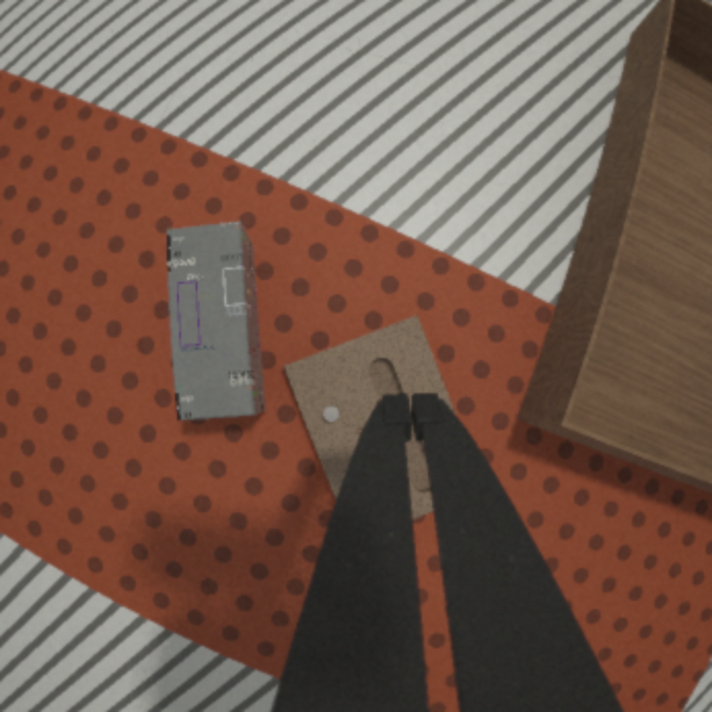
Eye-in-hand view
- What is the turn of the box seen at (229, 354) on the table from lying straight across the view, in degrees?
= 85
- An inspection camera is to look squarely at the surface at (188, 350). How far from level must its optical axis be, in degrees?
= 90
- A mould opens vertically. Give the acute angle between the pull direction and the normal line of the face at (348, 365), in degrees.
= 0
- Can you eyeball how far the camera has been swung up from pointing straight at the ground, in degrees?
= 4
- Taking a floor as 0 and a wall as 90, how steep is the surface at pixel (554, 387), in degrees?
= 90
